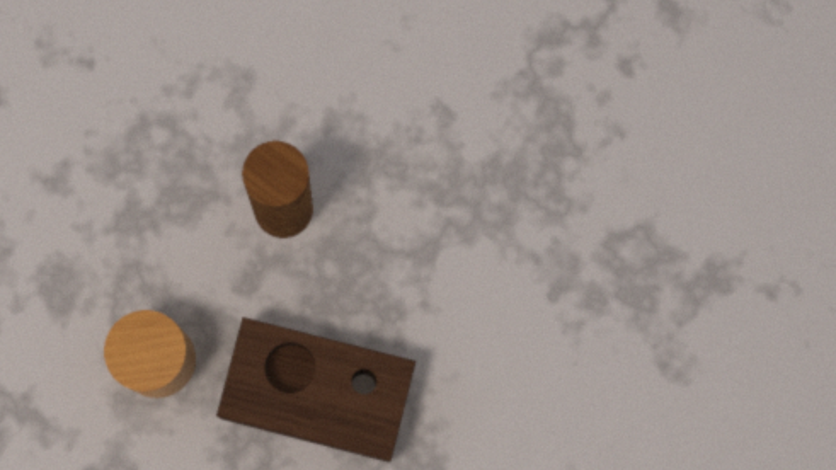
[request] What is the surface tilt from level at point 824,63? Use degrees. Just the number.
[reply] 0
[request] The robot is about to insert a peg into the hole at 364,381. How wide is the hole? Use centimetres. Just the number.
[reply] 1
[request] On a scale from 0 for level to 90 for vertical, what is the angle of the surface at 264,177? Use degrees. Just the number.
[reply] 0
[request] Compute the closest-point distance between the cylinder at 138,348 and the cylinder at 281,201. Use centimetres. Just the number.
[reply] 6
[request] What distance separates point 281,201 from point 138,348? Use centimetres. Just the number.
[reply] 9
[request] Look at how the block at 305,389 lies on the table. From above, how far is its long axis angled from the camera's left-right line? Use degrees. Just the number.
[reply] 14
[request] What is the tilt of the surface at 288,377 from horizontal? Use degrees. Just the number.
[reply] 0
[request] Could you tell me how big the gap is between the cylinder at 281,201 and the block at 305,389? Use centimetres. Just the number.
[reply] 4
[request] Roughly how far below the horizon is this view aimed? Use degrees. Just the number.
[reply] 80
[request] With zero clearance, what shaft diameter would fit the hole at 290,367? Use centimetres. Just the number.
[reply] 2
